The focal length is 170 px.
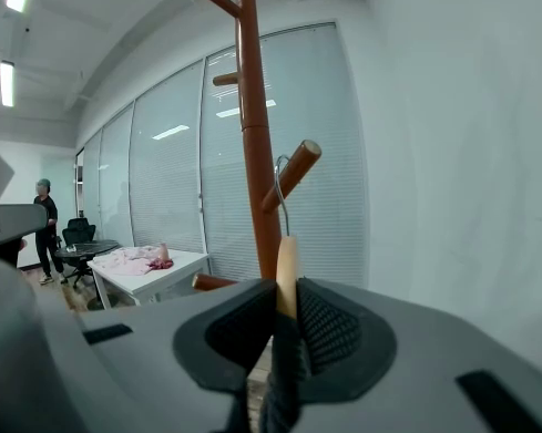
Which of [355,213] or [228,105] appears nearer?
[355,213]

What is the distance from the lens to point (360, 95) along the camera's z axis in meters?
0.680

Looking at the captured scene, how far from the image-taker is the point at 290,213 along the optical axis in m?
0.925

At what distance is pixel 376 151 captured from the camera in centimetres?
71.1

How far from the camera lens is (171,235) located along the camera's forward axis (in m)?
1.275

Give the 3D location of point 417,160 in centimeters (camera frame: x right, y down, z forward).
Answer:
(74.9, -27.3, 63.6)

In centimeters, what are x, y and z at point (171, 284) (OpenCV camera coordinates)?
(-54.4, 37.6, 83.4)

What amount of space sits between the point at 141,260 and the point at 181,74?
1497mm

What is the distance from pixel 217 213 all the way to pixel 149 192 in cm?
78.3

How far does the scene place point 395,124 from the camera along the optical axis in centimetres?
64.9

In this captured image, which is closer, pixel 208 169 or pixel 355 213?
pixel 355 213

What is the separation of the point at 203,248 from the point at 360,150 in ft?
3.901

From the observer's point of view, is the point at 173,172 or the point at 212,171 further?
the point at 173,172

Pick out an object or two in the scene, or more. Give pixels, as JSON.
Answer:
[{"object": "wooden hanger", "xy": [286, 268]}]

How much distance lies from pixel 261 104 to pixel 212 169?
996 mm

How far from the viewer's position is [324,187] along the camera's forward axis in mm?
845

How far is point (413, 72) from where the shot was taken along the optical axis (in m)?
0.533

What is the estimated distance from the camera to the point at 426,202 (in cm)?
65.6
